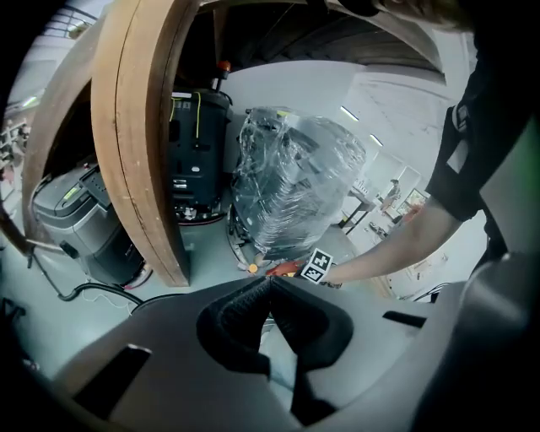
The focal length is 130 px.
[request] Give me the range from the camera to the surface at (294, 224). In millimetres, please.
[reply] I'd estimate 752mm.
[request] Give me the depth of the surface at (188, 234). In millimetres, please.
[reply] Roughly 1051mm.
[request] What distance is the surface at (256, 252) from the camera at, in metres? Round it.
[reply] About 1.17m.
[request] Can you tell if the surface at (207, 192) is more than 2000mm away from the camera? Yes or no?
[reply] no
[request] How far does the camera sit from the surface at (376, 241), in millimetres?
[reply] 2566mm, roughly.
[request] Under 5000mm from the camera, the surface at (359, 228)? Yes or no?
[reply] yes
